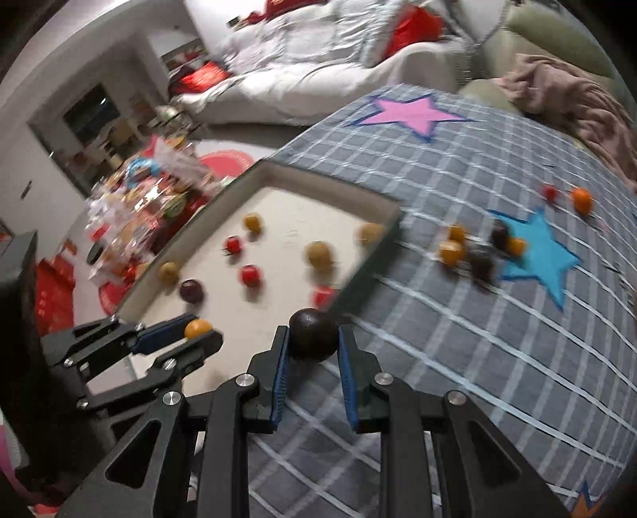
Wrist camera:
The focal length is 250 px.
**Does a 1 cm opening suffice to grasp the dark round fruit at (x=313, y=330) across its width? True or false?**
false

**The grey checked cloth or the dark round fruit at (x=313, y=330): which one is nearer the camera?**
Should be the dark round fruit.

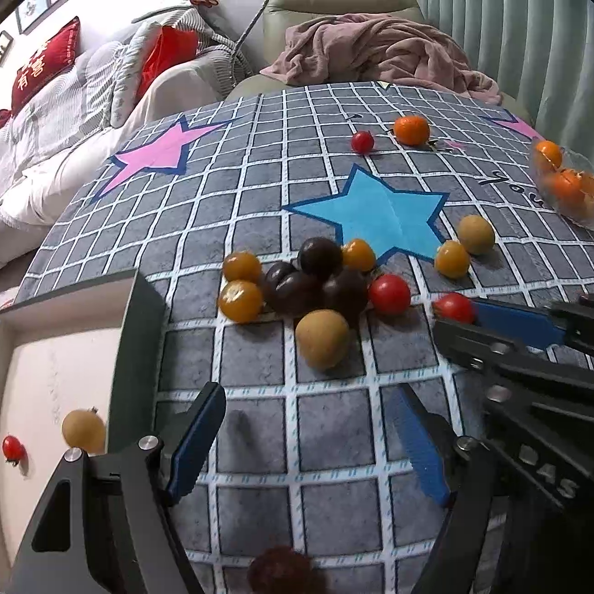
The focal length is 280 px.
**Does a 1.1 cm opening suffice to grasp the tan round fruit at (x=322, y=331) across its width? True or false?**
false

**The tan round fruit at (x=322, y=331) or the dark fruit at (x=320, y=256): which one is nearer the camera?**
Should be the tan round fruit.

